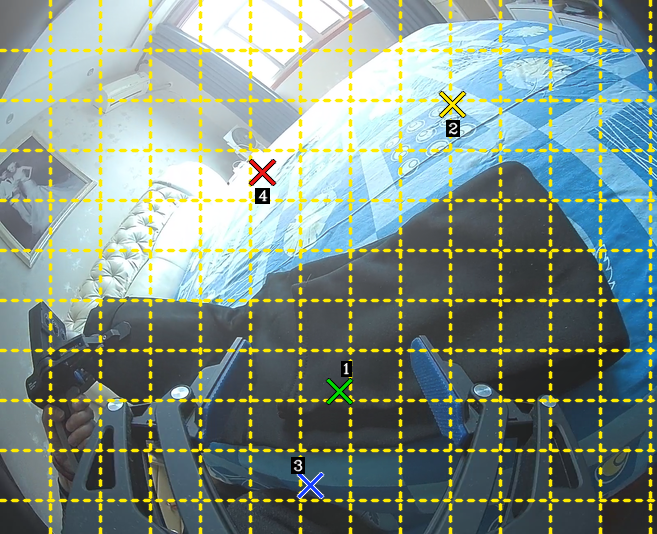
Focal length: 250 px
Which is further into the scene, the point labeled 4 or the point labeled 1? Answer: the point labeled 4
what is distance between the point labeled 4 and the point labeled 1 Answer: 43.4 inches
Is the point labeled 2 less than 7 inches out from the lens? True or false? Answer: false
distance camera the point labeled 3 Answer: 6.4 inches
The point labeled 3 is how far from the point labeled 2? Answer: 20.3 inches
